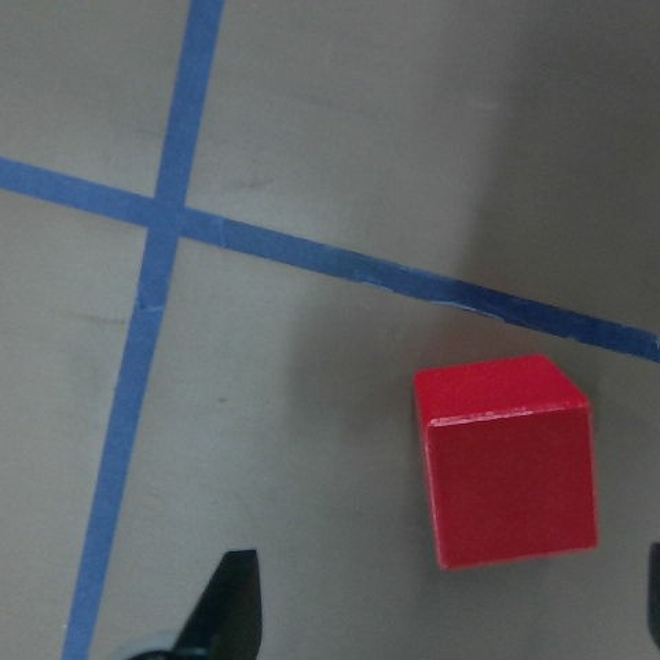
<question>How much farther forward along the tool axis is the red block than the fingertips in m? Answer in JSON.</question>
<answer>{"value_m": 0.009}</answer>
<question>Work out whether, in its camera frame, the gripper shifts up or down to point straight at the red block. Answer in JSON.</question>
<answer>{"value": "up"}</answer>
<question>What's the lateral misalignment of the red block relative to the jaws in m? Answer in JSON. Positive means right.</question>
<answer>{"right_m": 0.015}</answer>
